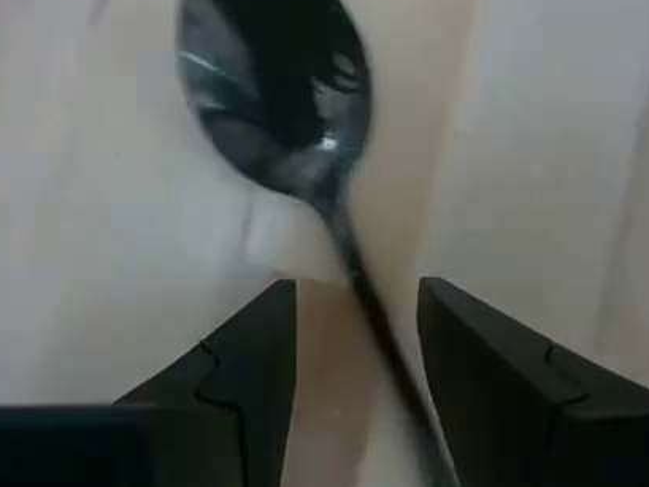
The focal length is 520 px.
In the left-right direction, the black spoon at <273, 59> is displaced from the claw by 1.9 cm to the left.
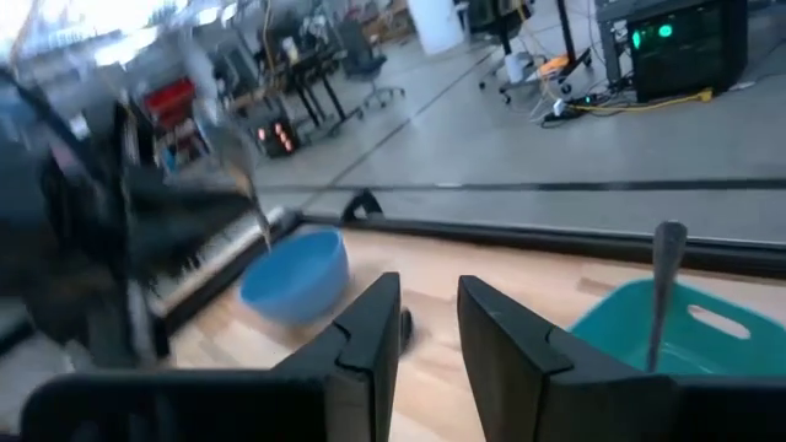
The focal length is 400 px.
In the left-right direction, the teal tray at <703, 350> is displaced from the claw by 20.4 cm to the right.
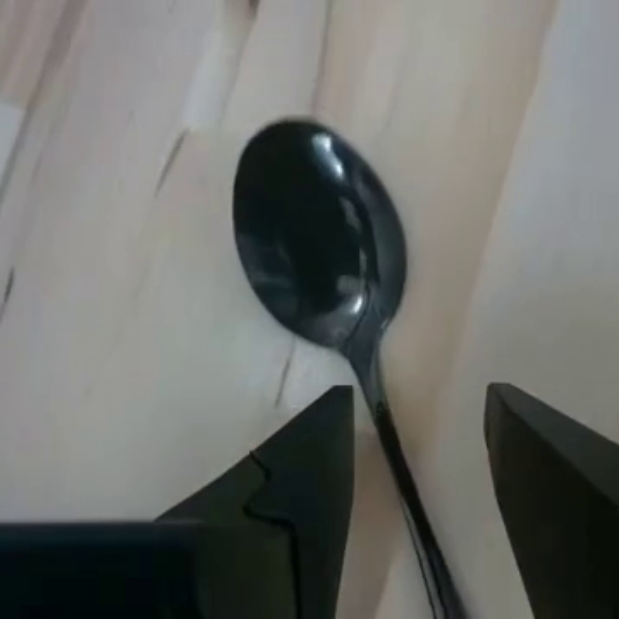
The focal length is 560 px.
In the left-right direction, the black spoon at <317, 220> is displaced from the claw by 2.4 cm to the left.
